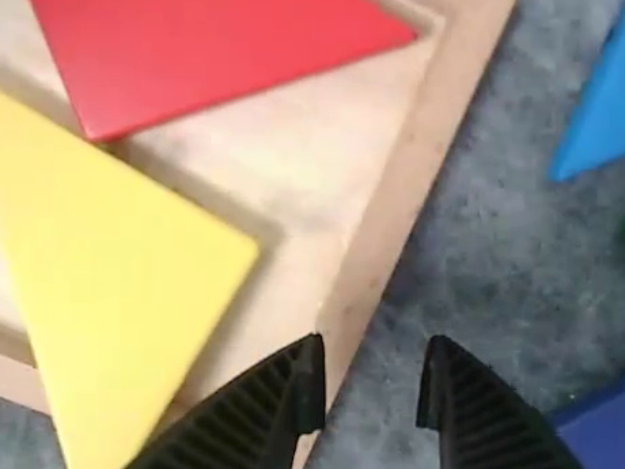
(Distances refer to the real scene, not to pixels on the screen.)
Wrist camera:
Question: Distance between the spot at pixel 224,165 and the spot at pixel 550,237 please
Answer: Straight line: 7.5 centimeters.

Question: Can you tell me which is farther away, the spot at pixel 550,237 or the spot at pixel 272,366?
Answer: The spot at pixel 550,237 lies farther out.

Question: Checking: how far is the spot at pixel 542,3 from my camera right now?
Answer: About 12.9 centimeters.

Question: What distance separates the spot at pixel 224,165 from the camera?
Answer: Maybe 13.6 centimeters.

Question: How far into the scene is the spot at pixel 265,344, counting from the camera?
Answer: Around 14.1 centimeters.

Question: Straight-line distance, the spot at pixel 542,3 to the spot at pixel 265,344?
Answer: About 9.5 centimeters.

